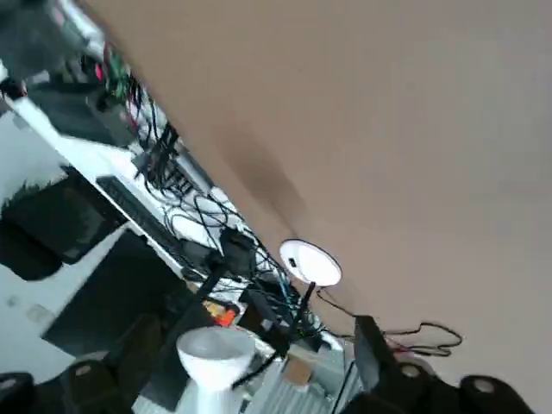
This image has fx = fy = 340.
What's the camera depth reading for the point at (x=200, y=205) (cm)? about 79.1 centimeters
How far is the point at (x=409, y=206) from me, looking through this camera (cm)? about 44.5 centimeters
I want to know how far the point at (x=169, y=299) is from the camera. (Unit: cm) about 103.7 centimeters
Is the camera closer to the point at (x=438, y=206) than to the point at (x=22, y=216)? yep
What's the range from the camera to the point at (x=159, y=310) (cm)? about 100.8 centimeters
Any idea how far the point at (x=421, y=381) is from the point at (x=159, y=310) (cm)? about 103.1 centimeters
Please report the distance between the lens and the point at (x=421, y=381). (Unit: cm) about 9.1 centimeters
